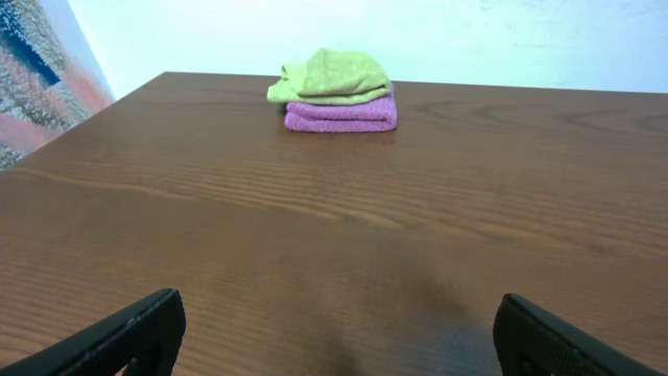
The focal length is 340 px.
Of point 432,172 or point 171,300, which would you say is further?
point 432,172

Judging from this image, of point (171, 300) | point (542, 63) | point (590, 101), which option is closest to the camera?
point (171, 300)

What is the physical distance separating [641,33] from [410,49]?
1.110 ft

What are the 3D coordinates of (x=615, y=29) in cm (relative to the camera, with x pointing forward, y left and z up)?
(50.7, -42.1, 24.0)

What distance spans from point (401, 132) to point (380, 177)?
0.105 meters

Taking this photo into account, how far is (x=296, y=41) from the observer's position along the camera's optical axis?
0.640 metres

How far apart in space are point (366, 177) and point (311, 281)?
5.95 inches

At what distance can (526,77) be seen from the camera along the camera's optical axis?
57.3 centimetres

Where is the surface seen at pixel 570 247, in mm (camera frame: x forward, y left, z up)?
(298, -208, -52)

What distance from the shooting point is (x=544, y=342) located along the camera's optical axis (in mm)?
73

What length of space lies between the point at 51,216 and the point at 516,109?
61.3cm

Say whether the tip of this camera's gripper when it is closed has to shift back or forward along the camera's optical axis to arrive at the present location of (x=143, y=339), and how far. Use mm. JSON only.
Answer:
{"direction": "back", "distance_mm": 18}

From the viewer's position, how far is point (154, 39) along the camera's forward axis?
2.325ft

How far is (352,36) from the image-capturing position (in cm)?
61.1

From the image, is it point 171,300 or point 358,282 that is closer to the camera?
point 171,300

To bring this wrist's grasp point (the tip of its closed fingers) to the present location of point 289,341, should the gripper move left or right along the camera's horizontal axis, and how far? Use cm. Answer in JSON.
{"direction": "left", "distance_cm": 3.3}

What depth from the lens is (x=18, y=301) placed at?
0.949 feet

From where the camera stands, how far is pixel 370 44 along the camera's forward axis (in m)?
0.611

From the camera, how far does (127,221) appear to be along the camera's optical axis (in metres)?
0.358

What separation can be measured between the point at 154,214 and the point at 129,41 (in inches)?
22.11

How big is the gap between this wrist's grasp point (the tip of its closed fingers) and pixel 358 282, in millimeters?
194

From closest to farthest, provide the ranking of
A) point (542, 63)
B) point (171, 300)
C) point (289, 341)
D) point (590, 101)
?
point (171, 300)
point (289, 341)
point (590, 101)
point (542, 63)

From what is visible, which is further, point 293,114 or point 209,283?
point 293,114

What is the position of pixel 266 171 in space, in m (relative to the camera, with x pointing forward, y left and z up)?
(0.412, 0.085, 0.020)

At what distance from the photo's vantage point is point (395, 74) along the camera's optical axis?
0.627 metres

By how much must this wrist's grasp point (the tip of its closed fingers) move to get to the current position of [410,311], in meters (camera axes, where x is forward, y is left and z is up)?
(0.165, -0.058, -0.061)

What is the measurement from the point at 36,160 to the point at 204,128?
0.231 m
